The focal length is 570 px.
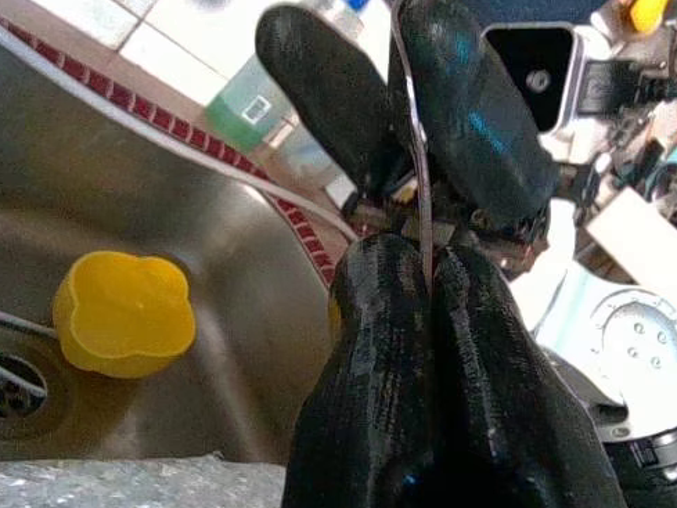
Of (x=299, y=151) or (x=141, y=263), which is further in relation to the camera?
(x=299, y=151)

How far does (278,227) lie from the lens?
551mm

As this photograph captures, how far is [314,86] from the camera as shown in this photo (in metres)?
0.14

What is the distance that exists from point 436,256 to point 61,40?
444 mm

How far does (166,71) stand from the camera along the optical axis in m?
0.53

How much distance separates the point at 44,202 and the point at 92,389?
0.514ft

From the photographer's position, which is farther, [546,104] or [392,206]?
[546,104]

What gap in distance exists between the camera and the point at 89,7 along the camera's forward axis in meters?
0.47

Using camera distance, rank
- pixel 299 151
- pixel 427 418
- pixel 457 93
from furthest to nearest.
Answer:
pixel 299 151 → pixel 457 93 → pixel 427 418

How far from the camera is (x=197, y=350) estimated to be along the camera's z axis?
20.80 inches

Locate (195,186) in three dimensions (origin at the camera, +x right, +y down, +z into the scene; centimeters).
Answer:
(-12.8, -6.1, 51.5)

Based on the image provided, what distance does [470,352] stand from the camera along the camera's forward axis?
6.6 centimetres

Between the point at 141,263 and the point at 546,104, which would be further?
the point at 141,263

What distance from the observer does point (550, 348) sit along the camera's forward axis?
0.744ft

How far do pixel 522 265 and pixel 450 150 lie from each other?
7.6 cm

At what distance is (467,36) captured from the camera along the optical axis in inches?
4.13

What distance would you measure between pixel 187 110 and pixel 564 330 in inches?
16.73

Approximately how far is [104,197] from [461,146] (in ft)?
1.43

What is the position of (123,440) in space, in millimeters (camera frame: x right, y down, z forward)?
(-158, 139, 427)

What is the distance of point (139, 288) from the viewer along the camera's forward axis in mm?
435

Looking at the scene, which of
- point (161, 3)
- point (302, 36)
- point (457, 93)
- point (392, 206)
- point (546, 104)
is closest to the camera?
point (457, 93)

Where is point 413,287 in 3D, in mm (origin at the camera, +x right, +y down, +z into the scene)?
(11, 5, 78)

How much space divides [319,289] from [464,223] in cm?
36.1
